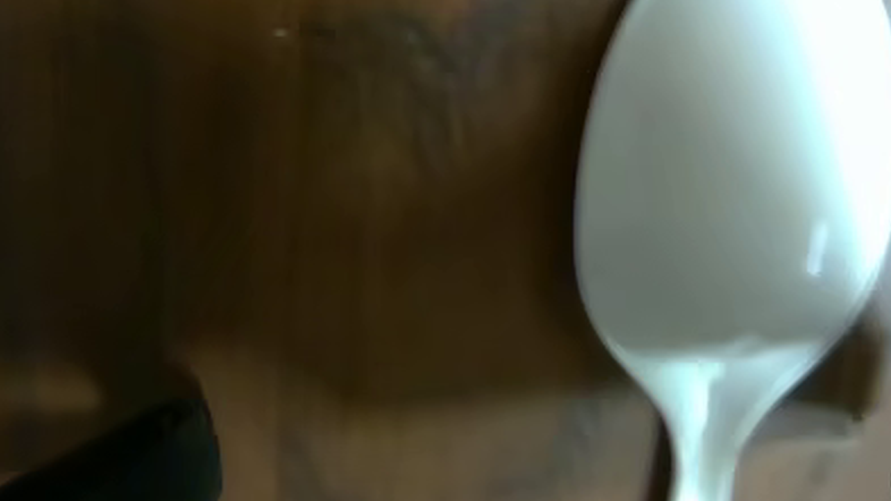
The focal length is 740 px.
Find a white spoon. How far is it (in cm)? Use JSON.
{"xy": [742, 148], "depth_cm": 8.5}
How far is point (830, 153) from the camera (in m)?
0.086
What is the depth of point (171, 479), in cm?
8.5
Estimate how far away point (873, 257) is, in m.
0.093
